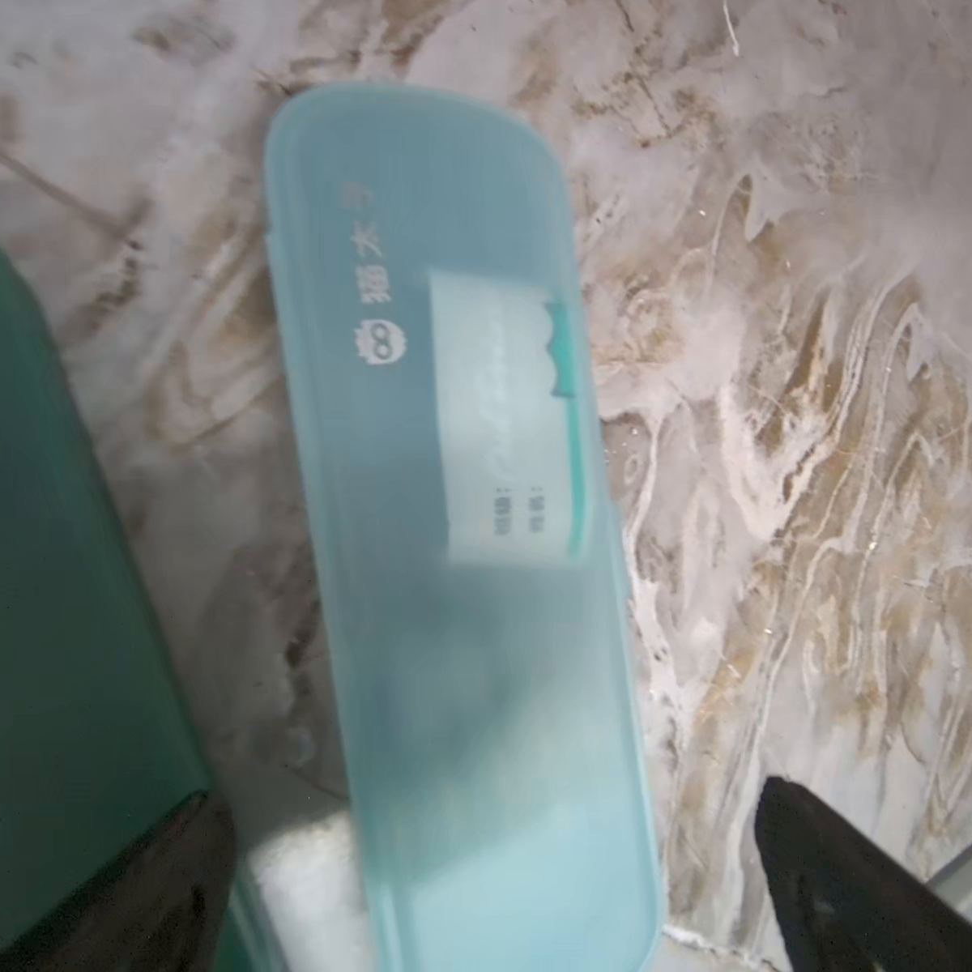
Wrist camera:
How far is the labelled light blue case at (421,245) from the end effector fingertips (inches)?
4.3 inches.
